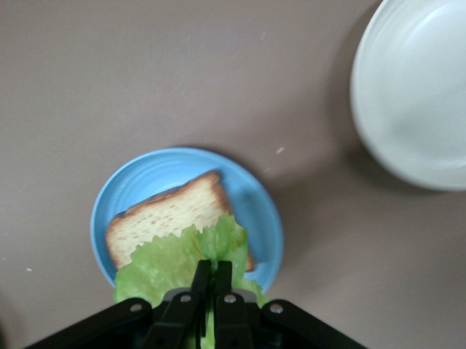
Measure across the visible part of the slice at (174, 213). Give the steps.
Actual span ≈ 14.2 cm
Edge pixels: (106, 246), (224, 191)
Span in the image = √((224 - 106)² + (246 - 191)²) = 130 px
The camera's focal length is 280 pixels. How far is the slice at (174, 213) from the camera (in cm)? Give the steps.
Distance from the camera = focal length · actual span / span in the image = 280 · 14.2 / 130 = 30.6 cm
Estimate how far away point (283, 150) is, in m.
0.284
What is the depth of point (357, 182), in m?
0.286
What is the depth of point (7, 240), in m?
0.339
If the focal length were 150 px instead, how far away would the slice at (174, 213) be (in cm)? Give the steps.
Distance from the camera = focal length · actual span / span in the image = 150 · 14.2 / 130 = 16.4 cm
